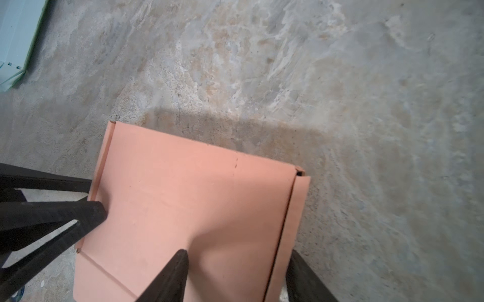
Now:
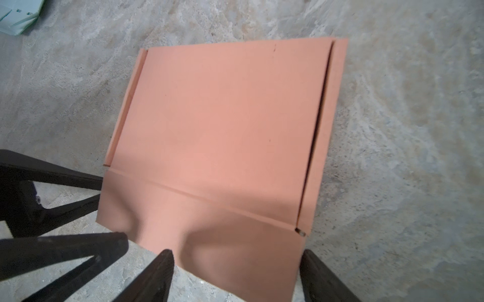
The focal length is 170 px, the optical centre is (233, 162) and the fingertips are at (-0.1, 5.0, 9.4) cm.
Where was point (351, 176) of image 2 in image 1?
[323, 268]
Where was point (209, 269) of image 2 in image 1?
out of view
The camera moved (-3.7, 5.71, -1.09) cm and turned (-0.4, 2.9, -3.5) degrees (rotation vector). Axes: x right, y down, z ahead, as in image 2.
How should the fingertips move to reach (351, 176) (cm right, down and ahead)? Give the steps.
In image 1: (323, 268)
Lens distortion: small
Without the rotation = (323, 268) rotated by (0.4, -2.9, 3.5) degrees = (306, 269)
Shift in y = 269 − 176 = 93 px
Pixels from centre = 269 − 162 = 107 px
Depth = (focal length × move down − pixels from centre × move ahead) / shift = (170 × 5.71 − 107 × (-1.09)) / 93 = (970.7 − (-116.63)) / 93 = 1087.33 / 93 = 11.7 cm
Right of the camera = (x − centre x) × depth / focal length = (351 − 233) × 11.7 / 170 = 8.1 cm
Down from the camera = (y − centre y) × depth / focal length = (176 − 162) × 11.7 / 170 = 1.0 cm
From the fingertips = (right, down, depth) − fingertips = (8.1, 1.0, 11.7) − (-0.1, 5.0, 9.4) = (8.2, -4.0, 2.3) cm
Between the fingers? no
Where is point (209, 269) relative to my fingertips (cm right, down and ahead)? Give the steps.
In image 1: out of view, so can't triangulate
Depth by eye ≈ 9.7 cm
Right of the camera ≈ -1.3 cm
Down from the camera ≈ 5.7 cm
From the fingertips = (right, down, depth) − fingertips = (-1.3, 5.7, 9.7) − (-0.1, 5.0, 9.4) = (-1.2, 0.7, 0.3) cm
Between the fingers? yes
